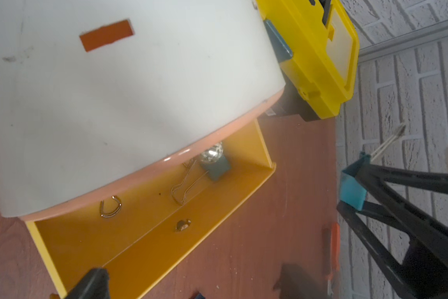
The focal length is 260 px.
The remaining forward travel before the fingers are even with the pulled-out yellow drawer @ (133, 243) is 11 cm.
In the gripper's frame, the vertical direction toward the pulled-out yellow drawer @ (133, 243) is down.
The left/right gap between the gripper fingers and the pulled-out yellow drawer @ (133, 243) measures 6 cm to the left.
